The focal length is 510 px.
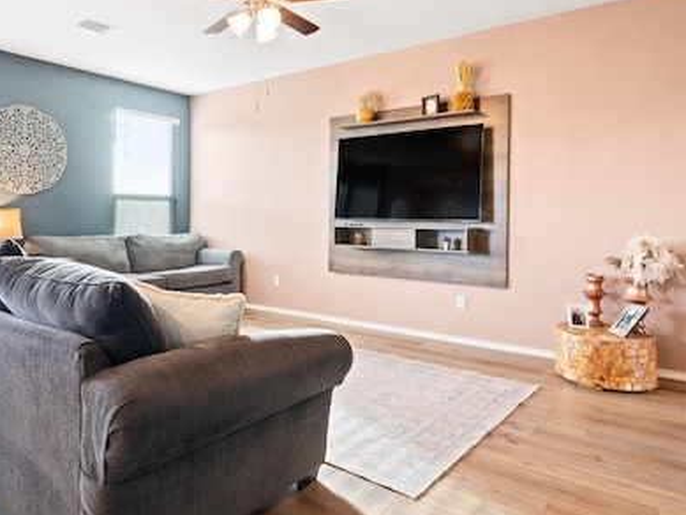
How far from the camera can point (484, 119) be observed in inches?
171

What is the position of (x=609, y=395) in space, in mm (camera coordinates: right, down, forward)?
(1648, 851, 3459)

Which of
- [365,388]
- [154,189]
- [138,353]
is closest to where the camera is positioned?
[138,353]

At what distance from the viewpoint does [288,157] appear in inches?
217

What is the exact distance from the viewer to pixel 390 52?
4.74 metres

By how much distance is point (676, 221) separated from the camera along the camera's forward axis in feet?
12.2

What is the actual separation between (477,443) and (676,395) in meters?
1.65

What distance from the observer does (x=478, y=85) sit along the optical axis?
435cm

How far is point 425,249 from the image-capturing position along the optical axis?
15.2 feet

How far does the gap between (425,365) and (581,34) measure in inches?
108

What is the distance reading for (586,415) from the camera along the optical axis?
312cm

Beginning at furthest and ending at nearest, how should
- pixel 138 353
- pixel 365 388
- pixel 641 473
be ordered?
pixel 365 388 > pixel 641 473 > pixel 138 353

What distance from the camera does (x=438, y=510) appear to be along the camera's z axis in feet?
6.83

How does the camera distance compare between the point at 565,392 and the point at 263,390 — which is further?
the point at 565,392

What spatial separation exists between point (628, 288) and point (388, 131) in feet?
7.58

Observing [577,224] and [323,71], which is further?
[323,71]

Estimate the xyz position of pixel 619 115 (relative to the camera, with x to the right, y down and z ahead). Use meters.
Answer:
(1.98, -1.04, 3.83)

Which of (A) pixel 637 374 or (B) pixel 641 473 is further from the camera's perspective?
(A) pixel 637 374

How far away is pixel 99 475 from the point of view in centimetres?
128

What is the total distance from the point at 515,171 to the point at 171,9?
3.00 m

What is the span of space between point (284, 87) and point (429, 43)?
170 cm

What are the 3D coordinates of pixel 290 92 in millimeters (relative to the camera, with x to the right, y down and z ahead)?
(-593, -1819, 5430)

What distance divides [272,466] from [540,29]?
150 inches
